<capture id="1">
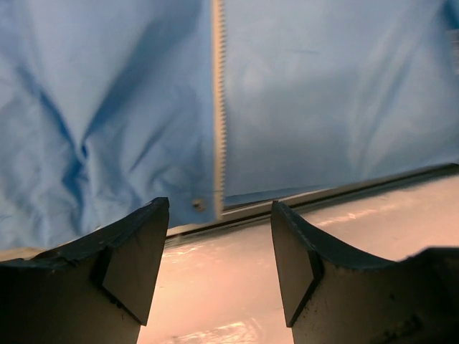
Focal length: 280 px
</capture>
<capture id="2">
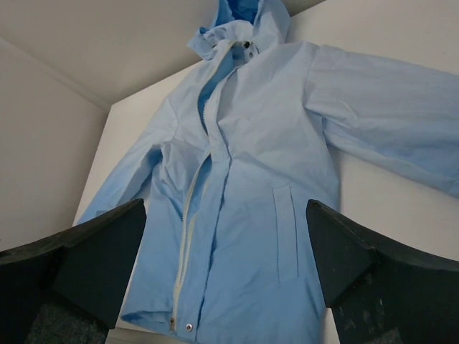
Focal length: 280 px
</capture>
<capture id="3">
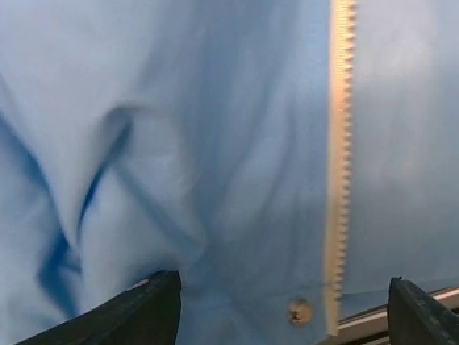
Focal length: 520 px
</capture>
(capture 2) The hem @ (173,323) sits 47.7 centimetres from the camera.
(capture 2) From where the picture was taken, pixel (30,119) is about 84.2 centimetres away.
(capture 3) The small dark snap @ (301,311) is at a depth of 17.2 centimetres.
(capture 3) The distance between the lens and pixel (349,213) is 17.1 centimetres.
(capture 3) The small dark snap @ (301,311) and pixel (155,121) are 7.9 centimetres apart.
